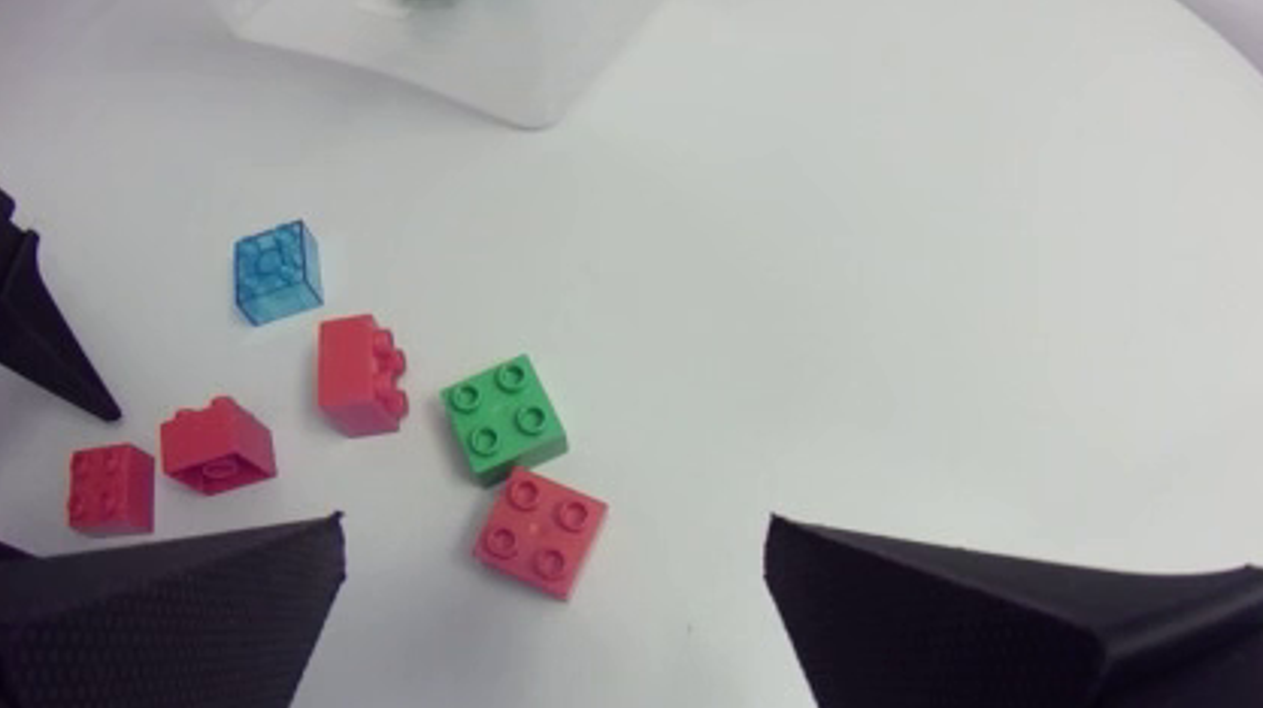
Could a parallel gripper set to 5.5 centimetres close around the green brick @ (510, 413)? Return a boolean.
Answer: True
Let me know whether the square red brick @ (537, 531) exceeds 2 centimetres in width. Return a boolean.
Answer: True
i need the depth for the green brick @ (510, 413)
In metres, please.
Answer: Depth: 0.219 metres.
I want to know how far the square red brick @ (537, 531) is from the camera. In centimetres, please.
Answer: I'd estimate 20.2 centimetres.
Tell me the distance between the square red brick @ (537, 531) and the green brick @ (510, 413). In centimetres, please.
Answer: It comes to 3.9 centimetres.
